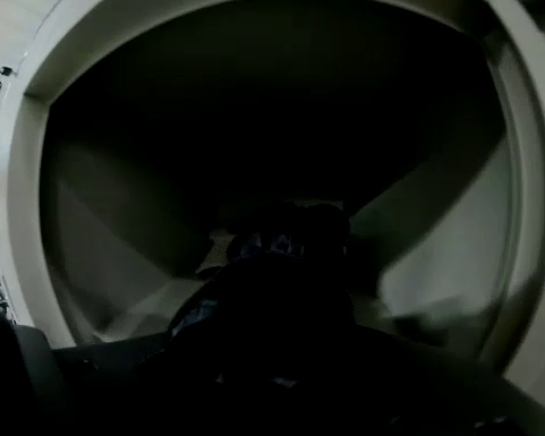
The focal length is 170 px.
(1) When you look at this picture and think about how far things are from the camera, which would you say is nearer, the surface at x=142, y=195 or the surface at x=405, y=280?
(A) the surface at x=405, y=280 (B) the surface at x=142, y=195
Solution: (A)
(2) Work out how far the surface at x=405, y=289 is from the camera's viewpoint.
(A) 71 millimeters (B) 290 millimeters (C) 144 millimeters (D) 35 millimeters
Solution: (C)
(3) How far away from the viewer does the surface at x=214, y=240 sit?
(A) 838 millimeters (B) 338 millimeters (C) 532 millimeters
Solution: (B)
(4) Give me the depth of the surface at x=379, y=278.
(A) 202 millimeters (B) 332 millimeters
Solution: (A)
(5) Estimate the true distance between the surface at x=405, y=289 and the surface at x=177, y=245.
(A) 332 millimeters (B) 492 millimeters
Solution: (A)
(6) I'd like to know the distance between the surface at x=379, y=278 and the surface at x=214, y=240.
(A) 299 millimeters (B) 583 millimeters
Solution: (A)
